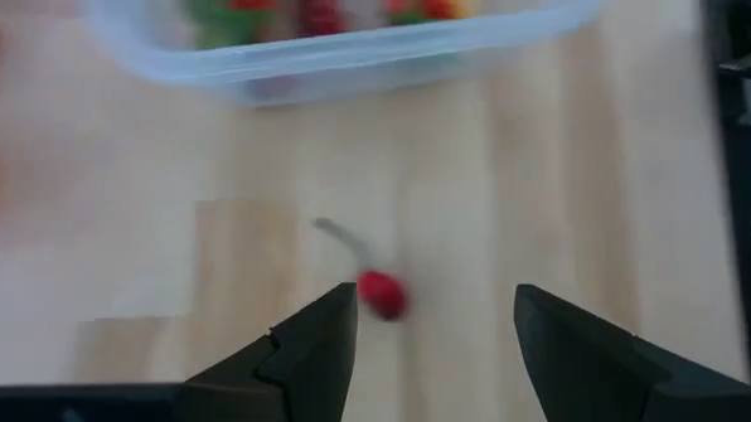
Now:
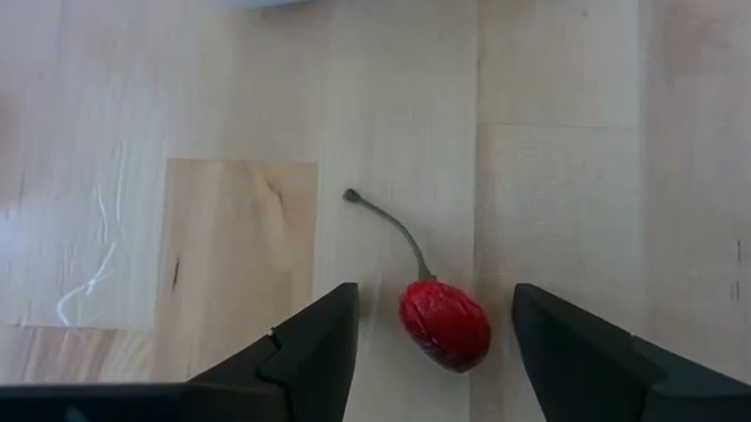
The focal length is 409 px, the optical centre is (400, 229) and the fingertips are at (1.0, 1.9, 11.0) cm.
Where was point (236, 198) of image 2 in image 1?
[245, 225]
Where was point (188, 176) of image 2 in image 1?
[210, 213]
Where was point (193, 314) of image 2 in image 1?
[218, 304]
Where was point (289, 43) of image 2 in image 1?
[276, 128]
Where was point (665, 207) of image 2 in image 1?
[501, 225]
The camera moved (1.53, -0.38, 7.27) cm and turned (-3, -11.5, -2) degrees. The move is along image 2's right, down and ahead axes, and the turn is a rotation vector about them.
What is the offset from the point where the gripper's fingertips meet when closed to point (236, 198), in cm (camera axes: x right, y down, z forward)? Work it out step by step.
Same point in image 1: (245, 225)
Lens distortion: small
Corrected for the turn = (245, 225) rotated by (3, 11.5, 2) degrees = (334, 201)
Parallax in x = 334 - 236 = 98 px
Pixels from centre = 334 - 400 = -66 px
Depth = (focal length · move right - pixels from centre · move ahead) / parallax = (409 · 1.53 - (-66) · 7.27) / 98 = (625.77 - (-479.82)) / 98 = 1105.59 / 98 = 11.3 cm
Right of the camera = (x - centre x) · depth / focal length = (236 - 400) · 11.3 / 409 = -4.5 cm
Down from the camera = (y - centre y) · depth / focal length = (198 - 229) · 11.3 / 409 = -0.9 cm
From the fingertips = (right, down, depth) - fingertips = (-4.5, -0.9, 11.3) - (1.0, 1.9, 11.0) = (-5.5, -2.8, 0.3) cm
If I closed now, would that point be between the fingertips? no
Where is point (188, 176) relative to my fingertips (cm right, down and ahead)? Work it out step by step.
Same point in image 1: (210, 213)
Lens distortion: small
Corrected for the turn = (210, 213) rotated by (3, 11.5, 2) degrees = (303, 188)
Parallax in x = 303 - 188 = 115 px
Pixels from centre = 303 - 400 = -97 px
Depth = (focal length · move right - pixels from centre · move ahead) / parallax = (409 · 1.53 - (-97) · 7.27) / 115 = (625.77 - (-705.19)) / 115 = 1330.96 / 115 = 11.6 cm
Right of the camera = (x - centre x) · depth / focal length = (188 - 400) · 11.6 / 409 = -6.0 cm
Down from the camera = (y - centre y) · depth / focal length = (176 - 229) · 11.6 / 409 = -1.5 cm
From the fingertips = (right, down, depth) - fingertips = (-6.0, -1.5, 11.6) - (1.0, 1.9, 11.0) = (-7.0, -3.4, 0.6) cm
If I closed now, would that point be between the fingertips? no
